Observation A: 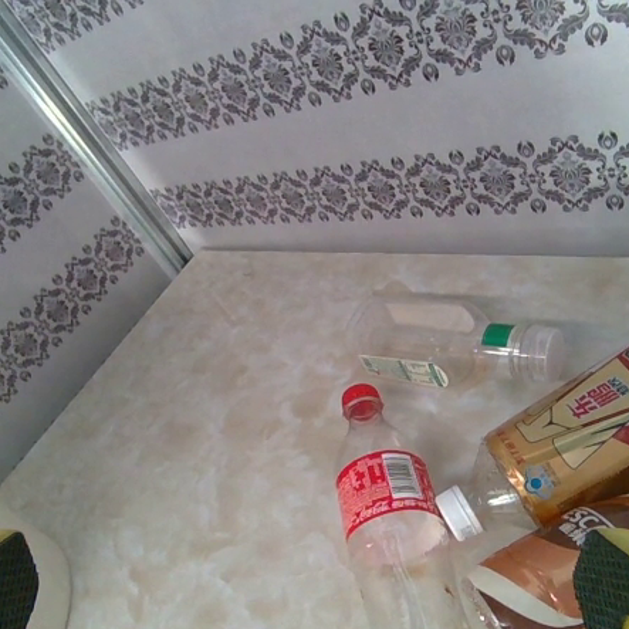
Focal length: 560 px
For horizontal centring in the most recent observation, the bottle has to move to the left.
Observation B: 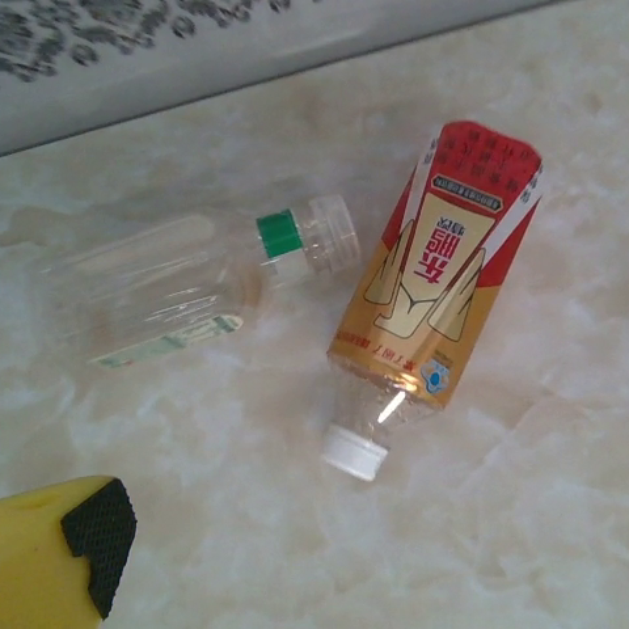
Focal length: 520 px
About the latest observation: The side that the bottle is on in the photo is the right.
